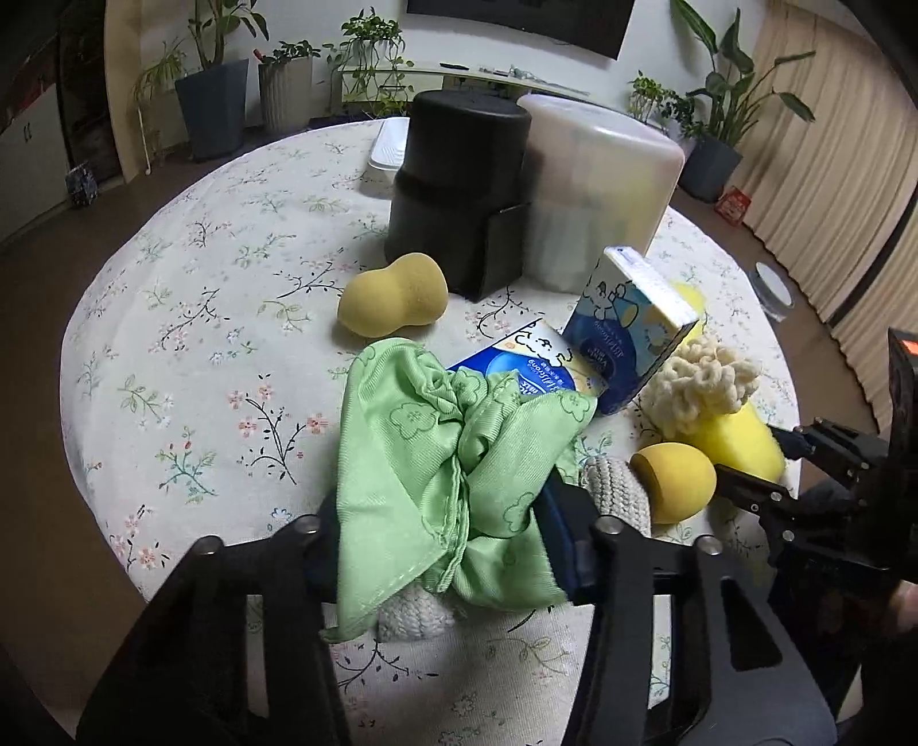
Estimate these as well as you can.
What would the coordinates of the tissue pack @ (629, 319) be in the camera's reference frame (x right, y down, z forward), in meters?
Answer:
[0.077, -0.021, 0.143]
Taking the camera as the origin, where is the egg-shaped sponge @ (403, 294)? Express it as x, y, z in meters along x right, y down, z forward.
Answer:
[-0.026, -0.036, 0.172]
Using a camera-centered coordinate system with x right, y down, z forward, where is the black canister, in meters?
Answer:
[0.001, -0.085, 0.178]
